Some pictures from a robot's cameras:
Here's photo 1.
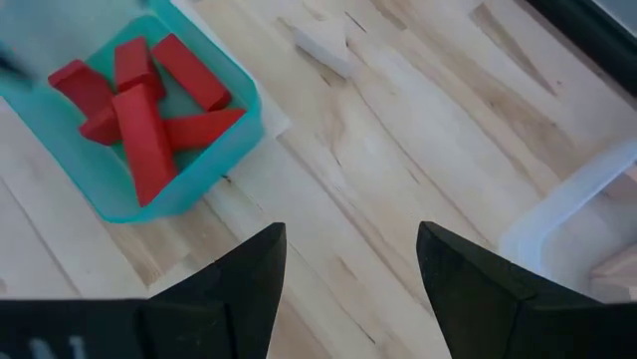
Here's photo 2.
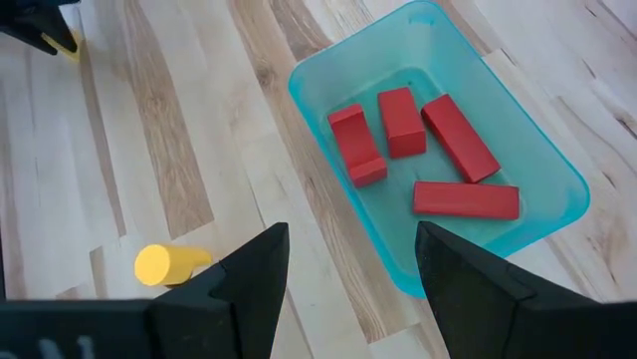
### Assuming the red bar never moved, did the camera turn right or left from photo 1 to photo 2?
left

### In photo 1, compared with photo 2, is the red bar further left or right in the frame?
left

